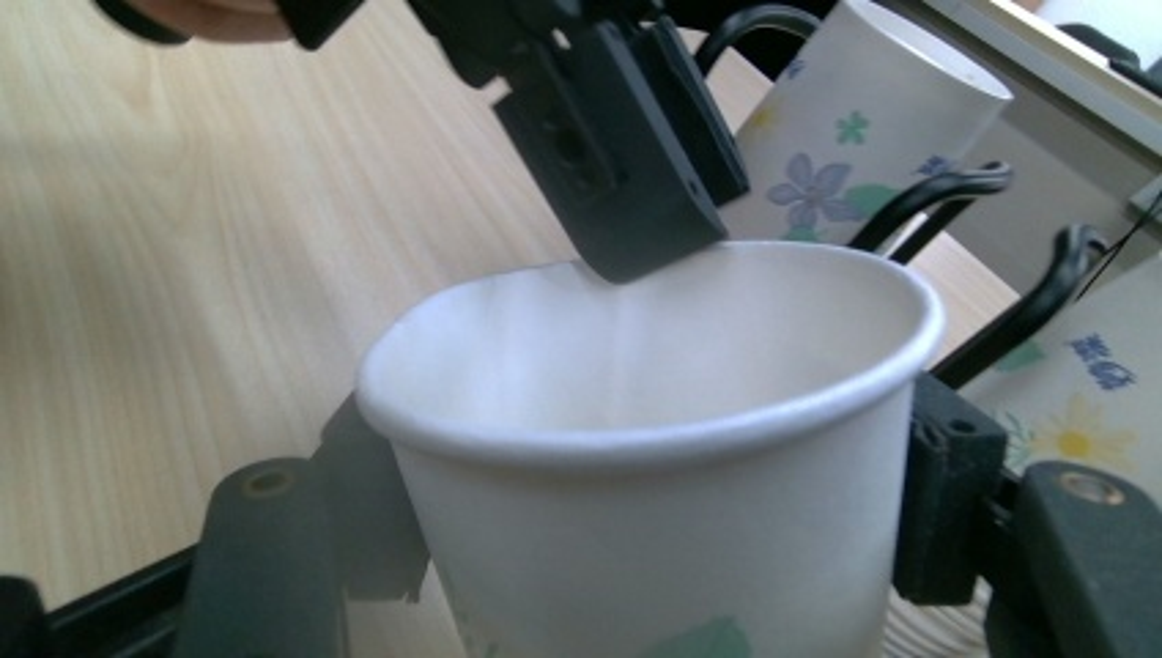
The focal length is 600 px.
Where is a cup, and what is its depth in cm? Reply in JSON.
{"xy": [733, 376], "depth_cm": 8.6}
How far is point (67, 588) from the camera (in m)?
0.132
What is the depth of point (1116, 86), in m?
1.123
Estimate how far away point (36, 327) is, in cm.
16.8
